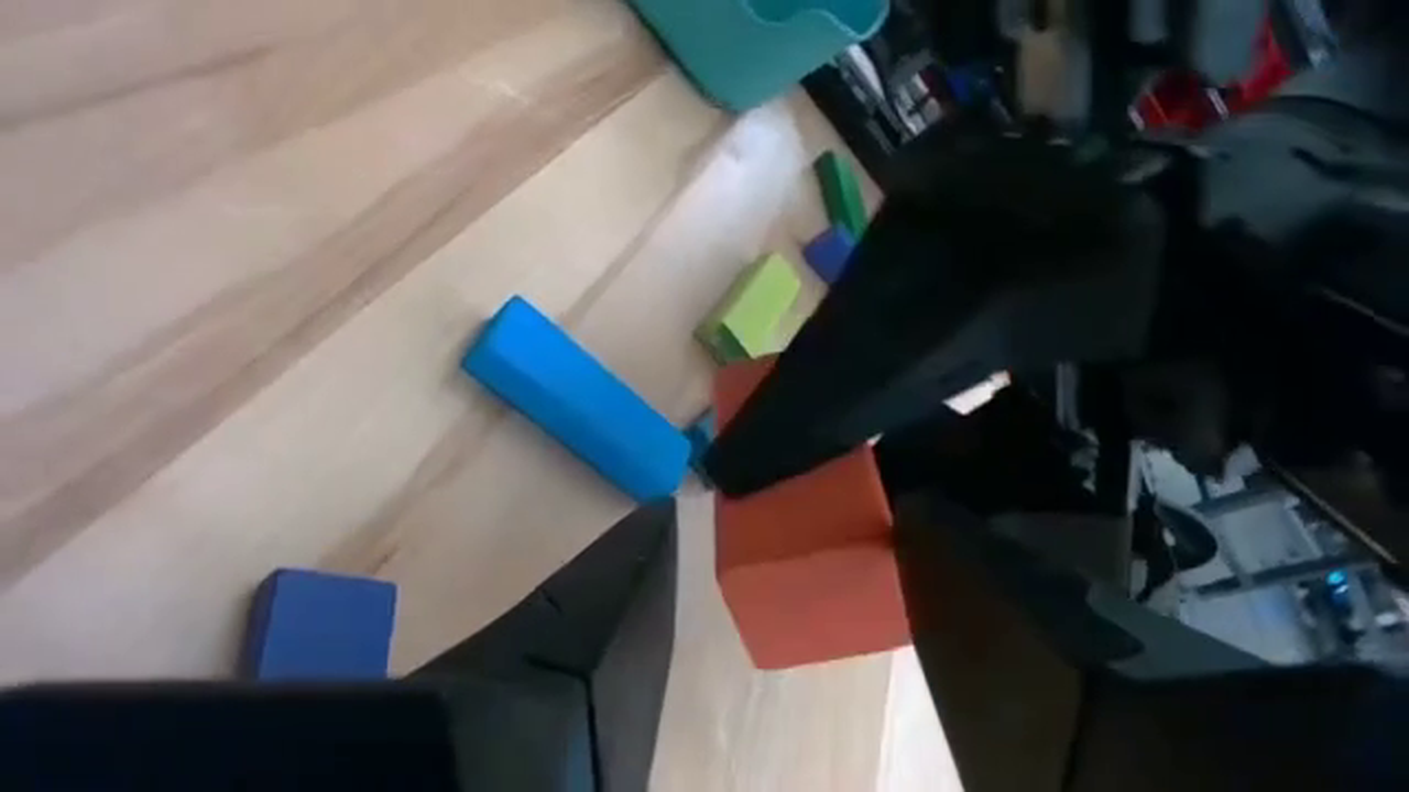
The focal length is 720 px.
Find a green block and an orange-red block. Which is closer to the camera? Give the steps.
Green block: pixel (736, 331), depth ≈ 29.1 cm
Orange-red block: pixel (804, 557), depth ≈ 11.4 cm
Comparison: 11.4 < 29.1
Closer: orange-red block
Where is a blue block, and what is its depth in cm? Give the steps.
Pixel: (525, 361)
Edges: (484, 328), (681, 476)
Span in pixels = √((681 − 484)² + (476 − 328)²) = 246 px
Actual span ≈ 7.7 cm
Depth = focal length × actual span ÷ span in pixels = 720 × 7.7 ÷ 246 = 22.5 cm
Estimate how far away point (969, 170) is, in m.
0.130
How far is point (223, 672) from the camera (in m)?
0.139
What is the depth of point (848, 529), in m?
0.115
